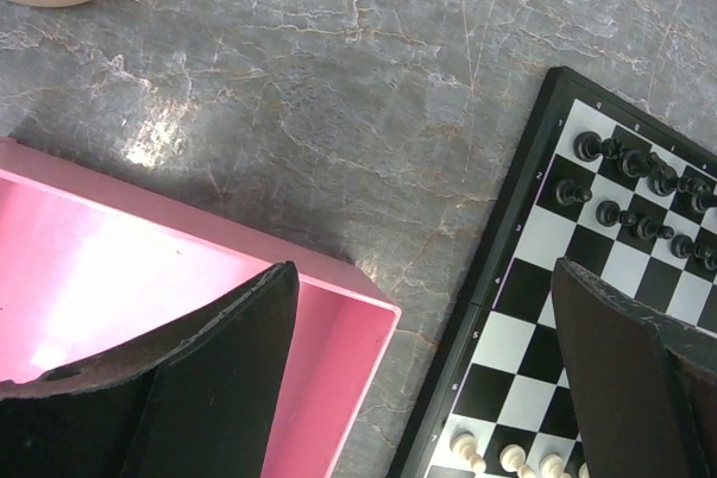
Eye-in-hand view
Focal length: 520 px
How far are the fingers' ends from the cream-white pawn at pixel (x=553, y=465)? Around 23.5 cm
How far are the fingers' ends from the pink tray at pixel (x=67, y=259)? Around 17.4 cm
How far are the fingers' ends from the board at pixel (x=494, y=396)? Around 17.9 cm
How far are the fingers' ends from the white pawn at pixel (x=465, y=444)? Around 18.6 cm
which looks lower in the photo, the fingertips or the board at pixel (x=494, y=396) The board at pixel (x=494, y=396)
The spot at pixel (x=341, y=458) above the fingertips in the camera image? No
